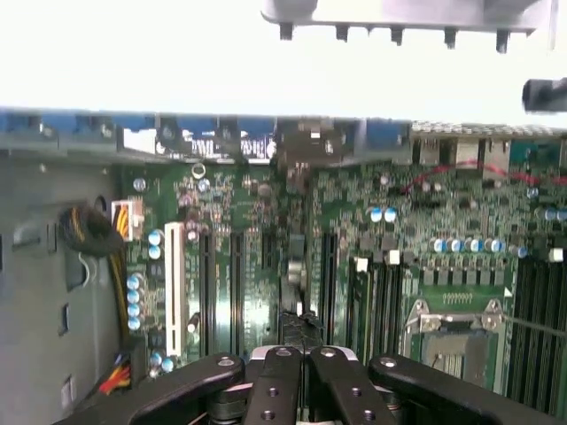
I need to know which of the spot at pixel 525,227 and the spot at pixel 109,81 is farther from the camera.
spot at pixel 525,227

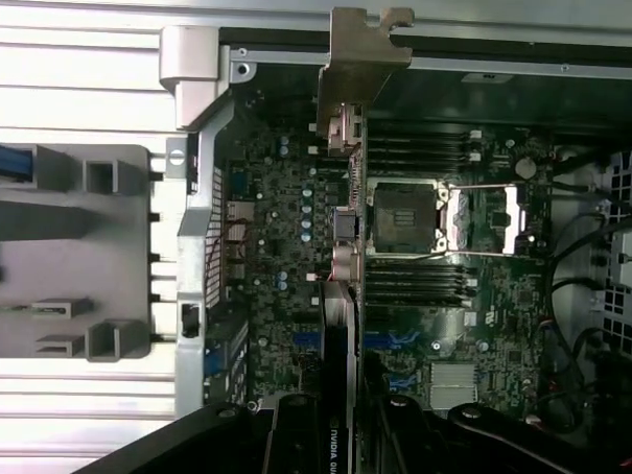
I need to know which of the spot at pixel 509,94 and the spot at pixel 470,111 is farther from the camera.
spot at pixel 470,111

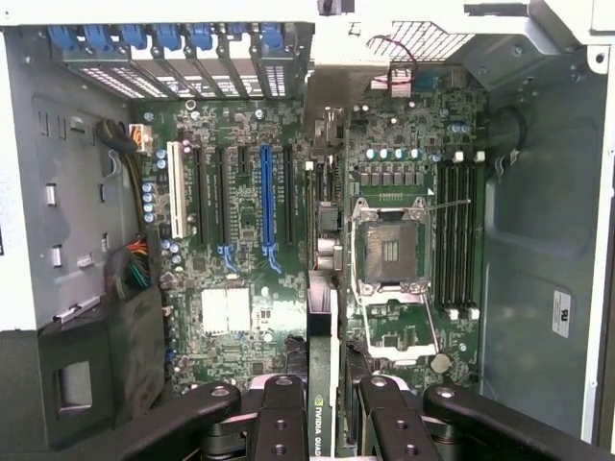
I need to know which of the spot at pixel 477,42 and the spot at pixel 581,55 is farther from the camera.
spot at pixel 477,42

